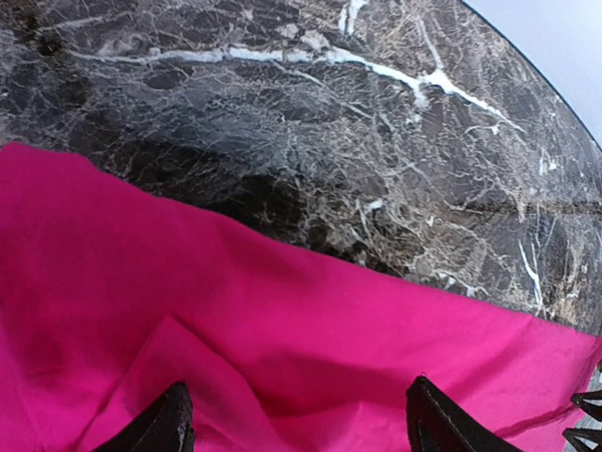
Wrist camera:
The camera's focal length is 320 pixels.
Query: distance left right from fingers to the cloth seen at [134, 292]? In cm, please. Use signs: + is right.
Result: -5.7
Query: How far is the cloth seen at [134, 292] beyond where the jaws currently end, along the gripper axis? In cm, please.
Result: 2.1
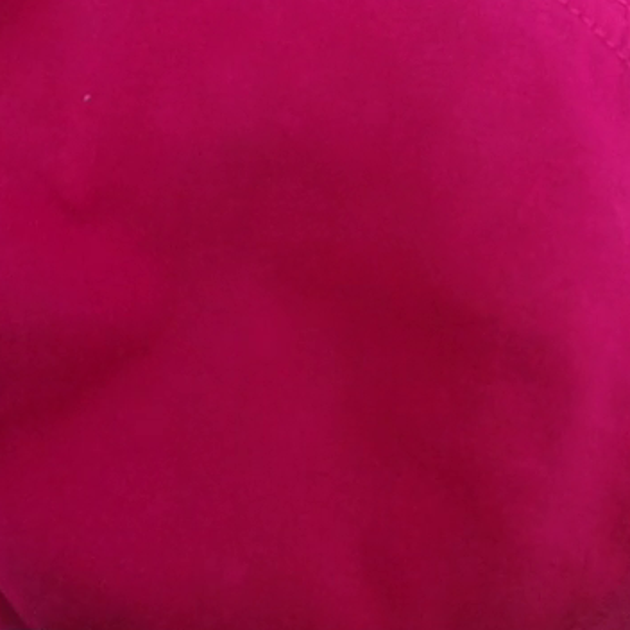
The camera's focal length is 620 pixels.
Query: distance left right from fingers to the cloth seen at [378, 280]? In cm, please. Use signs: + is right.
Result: -0.2
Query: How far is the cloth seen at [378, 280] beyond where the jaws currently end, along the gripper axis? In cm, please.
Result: 1.6
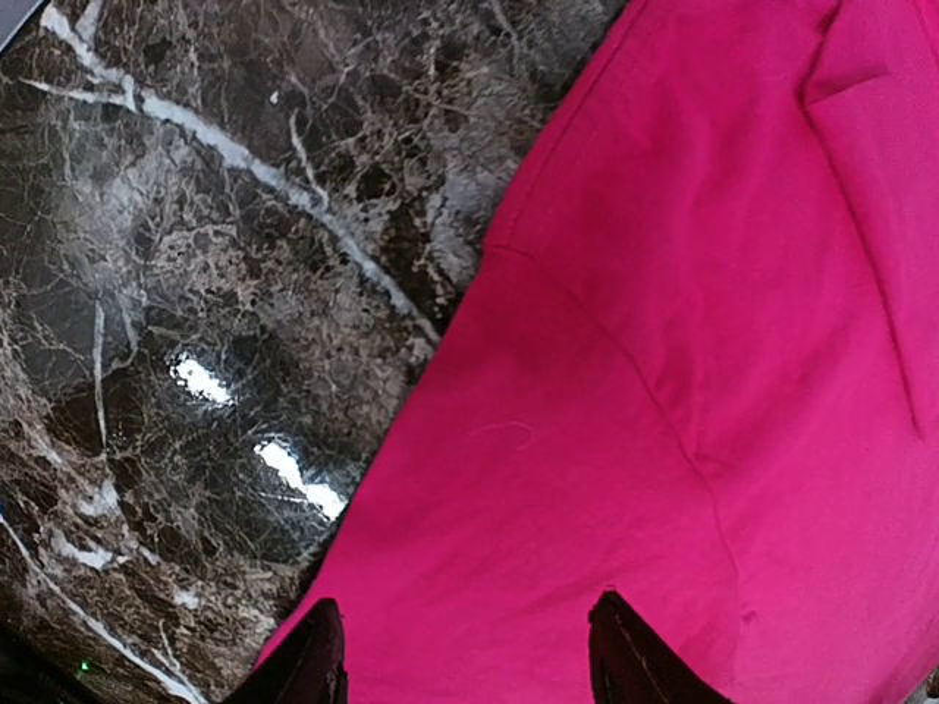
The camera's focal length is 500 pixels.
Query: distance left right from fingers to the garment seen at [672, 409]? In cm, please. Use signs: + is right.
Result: 6.3
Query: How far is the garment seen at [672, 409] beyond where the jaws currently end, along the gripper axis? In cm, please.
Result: 6.2
